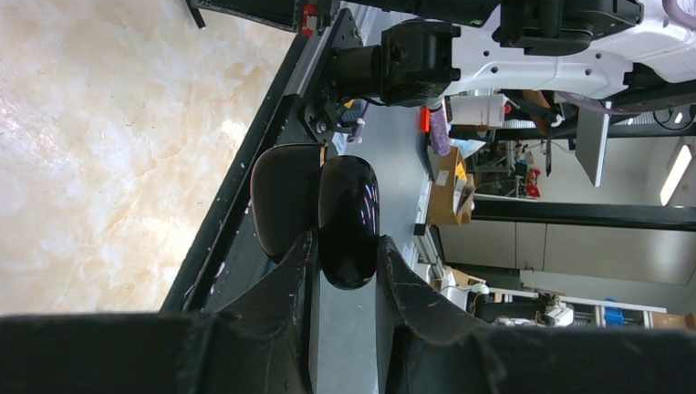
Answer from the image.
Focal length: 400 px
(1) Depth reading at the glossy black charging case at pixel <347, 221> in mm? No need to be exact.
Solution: 130 mm
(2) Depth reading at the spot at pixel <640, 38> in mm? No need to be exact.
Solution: 305 mm
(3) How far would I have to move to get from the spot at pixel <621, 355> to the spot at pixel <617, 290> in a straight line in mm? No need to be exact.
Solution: 5124 mm
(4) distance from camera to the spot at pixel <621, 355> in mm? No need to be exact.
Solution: 33 mm
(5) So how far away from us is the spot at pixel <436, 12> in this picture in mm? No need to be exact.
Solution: 265 mm
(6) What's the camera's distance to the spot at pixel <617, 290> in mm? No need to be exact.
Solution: 4177 mm
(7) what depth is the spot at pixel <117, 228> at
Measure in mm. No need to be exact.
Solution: 250 mm
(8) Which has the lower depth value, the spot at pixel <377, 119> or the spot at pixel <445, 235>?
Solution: The spot at pixel <377, 119>
